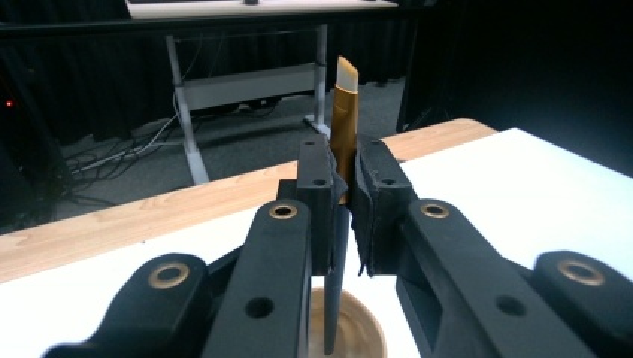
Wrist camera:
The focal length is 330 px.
Query: Range to the brush @ column 344, row 112?
Result: 0.109 metres.
Query: What distance separates the spot at column 229, row 69 from the camera?
Result: 1.888 metres.
Query: Can you tell if the spot at column 99, row 263 is closer to the camera than the spot at column 436, row 330?
Result: No.
Query: How far back from the lens is the spot at column 441, row 61?
Result: 1.337 metres.
Query: Quick one: the spot at column 482, row 108 or the spot at column 188, row 182, which is farther out from the camera?
Result: The spot at column 188, row 182.
Query: How far from the spot at column 441, row 61 is the brush @ column 344, row 112?
Result: 1.407 metres.
